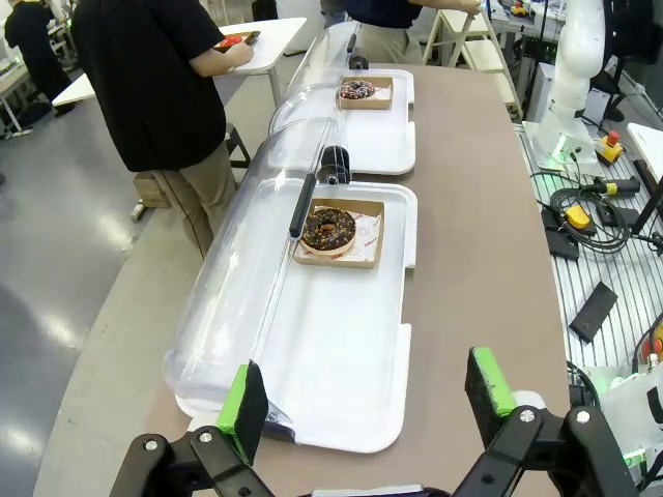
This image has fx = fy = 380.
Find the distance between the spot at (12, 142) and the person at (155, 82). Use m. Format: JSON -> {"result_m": 4.055}
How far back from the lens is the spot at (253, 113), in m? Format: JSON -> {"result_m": 2.542}
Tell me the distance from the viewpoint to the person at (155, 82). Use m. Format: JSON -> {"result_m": 0.761}
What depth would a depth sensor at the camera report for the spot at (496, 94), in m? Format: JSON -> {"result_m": 0.915}
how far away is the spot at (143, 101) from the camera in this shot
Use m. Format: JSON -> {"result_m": 0.790}
